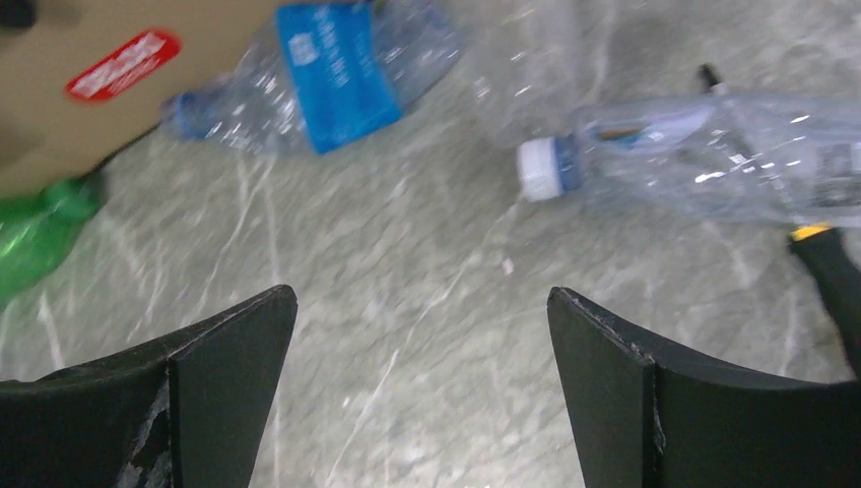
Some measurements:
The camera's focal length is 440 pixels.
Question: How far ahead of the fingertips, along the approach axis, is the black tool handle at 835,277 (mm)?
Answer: 35

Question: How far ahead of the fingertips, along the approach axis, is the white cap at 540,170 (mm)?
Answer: 88

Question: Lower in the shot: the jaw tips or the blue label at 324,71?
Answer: The jaw tips.

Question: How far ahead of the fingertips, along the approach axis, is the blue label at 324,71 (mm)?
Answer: 167

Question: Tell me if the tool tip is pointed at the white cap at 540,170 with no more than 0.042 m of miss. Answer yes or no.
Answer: No.

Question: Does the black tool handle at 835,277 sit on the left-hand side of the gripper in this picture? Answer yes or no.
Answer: No.

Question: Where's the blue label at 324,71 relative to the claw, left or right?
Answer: left

